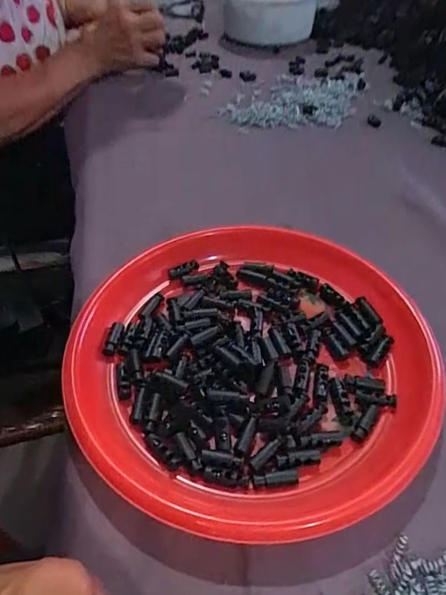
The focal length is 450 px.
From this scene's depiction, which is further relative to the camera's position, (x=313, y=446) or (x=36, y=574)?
(x=313, y=446)

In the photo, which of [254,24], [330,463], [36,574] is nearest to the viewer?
[36,574]

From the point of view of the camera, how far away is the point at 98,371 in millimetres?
289

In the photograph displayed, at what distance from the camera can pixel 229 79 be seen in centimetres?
63.2

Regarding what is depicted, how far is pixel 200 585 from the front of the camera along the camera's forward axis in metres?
0.216

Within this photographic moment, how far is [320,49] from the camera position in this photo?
703mm

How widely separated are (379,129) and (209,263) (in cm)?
32.5

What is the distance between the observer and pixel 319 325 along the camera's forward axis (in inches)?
12.39

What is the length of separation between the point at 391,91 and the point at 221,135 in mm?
253

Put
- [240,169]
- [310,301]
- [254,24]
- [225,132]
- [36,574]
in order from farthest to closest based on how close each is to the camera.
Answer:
[254,24] → [240,169] → [225,132] → [310,301] → [36,574]

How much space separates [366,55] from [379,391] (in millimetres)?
596

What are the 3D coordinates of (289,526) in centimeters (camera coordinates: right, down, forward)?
(3.2, 10.9, 21.3)

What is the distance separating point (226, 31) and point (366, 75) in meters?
0.237

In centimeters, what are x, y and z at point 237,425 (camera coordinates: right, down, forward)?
(0.8, 7.6, 26.3)

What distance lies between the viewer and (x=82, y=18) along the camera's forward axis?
0.735m

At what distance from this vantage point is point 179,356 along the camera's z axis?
29.4 cm

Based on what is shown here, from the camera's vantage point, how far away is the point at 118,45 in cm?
58.6

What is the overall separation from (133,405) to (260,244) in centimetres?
16.1

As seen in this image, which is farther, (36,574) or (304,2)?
(304,2)

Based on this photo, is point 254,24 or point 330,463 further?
point 254,24

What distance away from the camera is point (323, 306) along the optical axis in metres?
0.334

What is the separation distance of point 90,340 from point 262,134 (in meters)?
0.370

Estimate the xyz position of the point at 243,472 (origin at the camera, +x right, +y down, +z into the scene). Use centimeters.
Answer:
(1.1, 9.7, 24.7)
